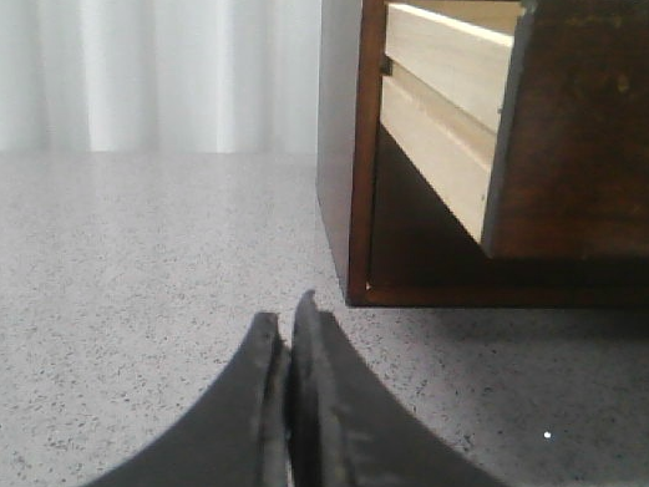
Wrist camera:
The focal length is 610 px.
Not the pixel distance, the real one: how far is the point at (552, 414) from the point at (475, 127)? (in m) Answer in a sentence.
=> I get 0.153 meters.
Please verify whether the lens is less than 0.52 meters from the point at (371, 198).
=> yep
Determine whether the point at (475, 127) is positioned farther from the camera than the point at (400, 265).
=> nope
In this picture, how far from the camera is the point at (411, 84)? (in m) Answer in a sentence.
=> I'd estimate 0.287 meters.
